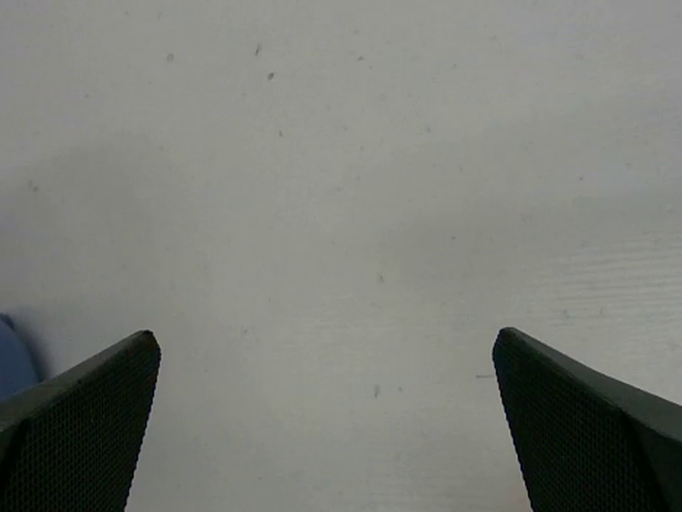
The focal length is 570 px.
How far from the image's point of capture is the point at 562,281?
0.294 metres

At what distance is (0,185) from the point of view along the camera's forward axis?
0.543m

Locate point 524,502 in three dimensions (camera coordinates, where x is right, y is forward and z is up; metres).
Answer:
(0.091, 0.282, -0.123)

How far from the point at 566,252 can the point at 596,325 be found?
0.040 m

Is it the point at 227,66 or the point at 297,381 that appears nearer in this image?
the point at 297,381

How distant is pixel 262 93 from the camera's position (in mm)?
411

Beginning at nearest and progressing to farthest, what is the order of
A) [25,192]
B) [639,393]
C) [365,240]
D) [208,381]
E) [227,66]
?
1. [639,393]
2. [365,240]
3. [208,381]
4. [227,66]
5. [25,192]

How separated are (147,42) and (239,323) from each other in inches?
10.37

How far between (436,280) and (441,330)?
29 mm

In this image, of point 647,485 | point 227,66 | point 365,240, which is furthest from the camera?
point 227,66

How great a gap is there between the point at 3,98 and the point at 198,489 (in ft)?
1.461

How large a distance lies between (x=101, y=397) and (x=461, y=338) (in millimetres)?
231

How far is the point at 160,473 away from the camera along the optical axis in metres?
0.389

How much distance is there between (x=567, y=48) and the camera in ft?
1.035

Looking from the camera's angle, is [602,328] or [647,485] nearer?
[647,485]

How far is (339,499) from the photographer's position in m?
0.327

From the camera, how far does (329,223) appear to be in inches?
14.37

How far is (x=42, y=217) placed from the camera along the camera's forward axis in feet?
1.650

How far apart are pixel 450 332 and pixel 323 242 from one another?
100mm

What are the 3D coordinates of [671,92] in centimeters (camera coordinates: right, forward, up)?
(16.5, 28.7, 8.2)

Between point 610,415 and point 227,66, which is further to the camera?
point 227,66

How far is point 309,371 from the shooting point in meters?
0.352

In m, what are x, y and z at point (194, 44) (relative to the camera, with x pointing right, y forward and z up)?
(-0.117, 0.454, 0.168)
